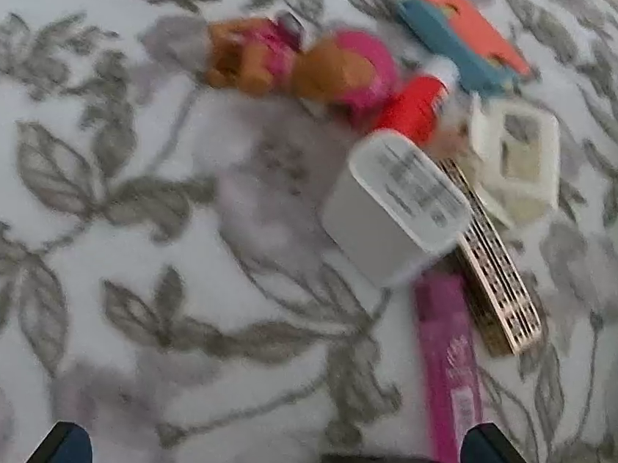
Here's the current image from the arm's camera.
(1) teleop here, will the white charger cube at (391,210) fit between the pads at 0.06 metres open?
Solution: yes
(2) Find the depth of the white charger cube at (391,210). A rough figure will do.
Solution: That's 5 inches.
